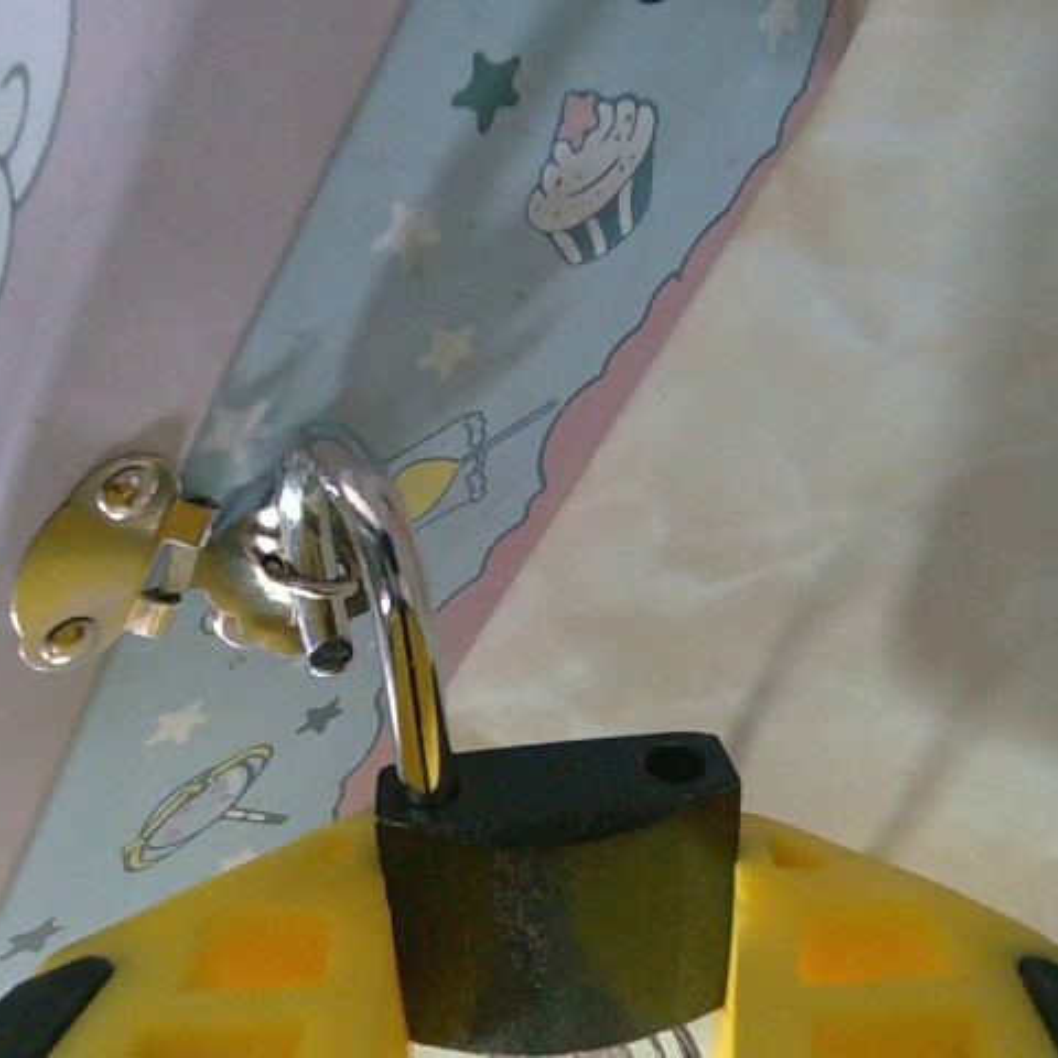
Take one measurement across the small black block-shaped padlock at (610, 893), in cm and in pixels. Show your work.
Physical span ~ 3.0 cm
Opposite edges: (390, 913), (733, 882)
Apparent span = sqrt((733 - 390)**2 + (913 - 882)**2) = 344 px
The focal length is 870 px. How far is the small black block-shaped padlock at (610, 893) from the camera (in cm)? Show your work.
Distance = focal length * physical span / apparent span = 870 * 3.0 / 344 = 7.6 cm
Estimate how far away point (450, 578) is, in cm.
12.2
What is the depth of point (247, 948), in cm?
6.5
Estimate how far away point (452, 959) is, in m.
0.064
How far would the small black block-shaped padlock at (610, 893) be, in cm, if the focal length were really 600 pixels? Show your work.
Distance = focal length * physical span / apparent span = 600 * 3.0 / 344 = 5.2 cm
